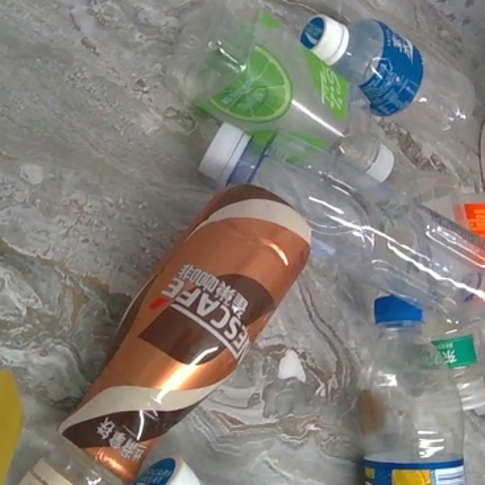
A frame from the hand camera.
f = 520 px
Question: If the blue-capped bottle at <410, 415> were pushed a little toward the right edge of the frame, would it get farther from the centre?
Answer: yes

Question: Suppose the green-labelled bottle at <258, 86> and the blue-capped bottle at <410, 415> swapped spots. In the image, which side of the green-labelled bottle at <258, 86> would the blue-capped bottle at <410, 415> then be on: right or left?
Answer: left

